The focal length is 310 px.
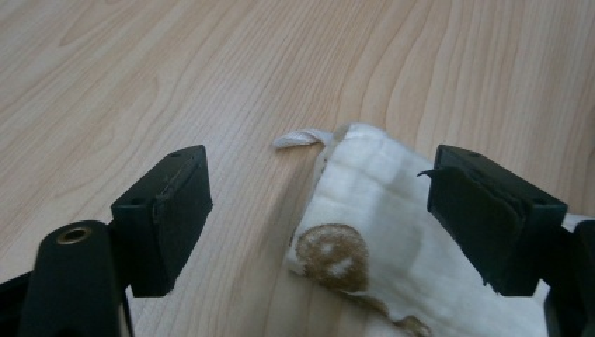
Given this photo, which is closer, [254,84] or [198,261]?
[198,261]

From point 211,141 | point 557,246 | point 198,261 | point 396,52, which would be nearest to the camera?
point 557,246

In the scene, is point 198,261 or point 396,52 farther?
point 396,52

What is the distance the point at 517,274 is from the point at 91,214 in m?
0.16

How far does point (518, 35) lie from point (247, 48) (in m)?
0.17

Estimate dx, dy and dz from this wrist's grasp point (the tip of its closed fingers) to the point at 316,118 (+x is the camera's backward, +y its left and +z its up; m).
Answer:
(-0.050, 0.000, 0.028)

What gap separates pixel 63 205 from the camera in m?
0.14

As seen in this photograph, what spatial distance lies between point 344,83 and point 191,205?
0.12 m

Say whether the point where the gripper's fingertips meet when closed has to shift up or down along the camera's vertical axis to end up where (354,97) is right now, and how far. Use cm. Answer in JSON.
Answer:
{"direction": "up", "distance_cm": 4.1}

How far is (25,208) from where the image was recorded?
0.448 feet

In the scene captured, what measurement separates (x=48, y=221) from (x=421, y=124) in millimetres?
186

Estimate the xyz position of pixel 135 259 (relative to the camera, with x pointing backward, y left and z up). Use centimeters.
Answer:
(-7.0, 3.7, -2.1)

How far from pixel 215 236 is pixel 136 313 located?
0.04 m

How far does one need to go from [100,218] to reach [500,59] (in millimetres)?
235

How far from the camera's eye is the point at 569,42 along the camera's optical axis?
19.3 cm

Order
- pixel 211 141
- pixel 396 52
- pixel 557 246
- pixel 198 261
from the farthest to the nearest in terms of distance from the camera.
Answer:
pixel 396 52, pixel 211 141, pixel 198 261, pixel 557 246

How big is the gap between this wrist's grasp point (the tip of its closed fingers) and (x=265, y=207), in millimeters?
42

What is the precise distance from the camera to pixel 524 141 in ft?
0.53

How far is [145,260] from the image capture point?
7.0cm

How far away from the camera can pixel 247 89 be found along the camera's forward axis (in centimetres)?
16.7

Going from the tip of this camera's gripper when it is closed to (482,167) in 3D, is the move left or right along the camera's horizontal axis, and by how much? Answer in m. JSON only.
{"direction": "right", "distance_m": 0.040}

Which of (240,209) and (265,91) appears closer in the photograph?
(240,209)

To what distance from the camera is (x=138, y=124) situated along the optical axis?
156mm

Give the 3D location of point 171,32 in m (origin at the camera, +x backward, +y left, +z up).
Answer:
(-0.180, 0.075, 0.081)

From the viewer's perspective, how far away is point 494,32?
19.3 cm

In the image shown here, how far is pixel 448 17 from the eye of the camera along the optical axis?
7.74 inches

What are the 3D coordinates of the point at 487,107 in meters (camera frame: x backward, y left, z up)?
(-0.170, -0.107, 0.034)
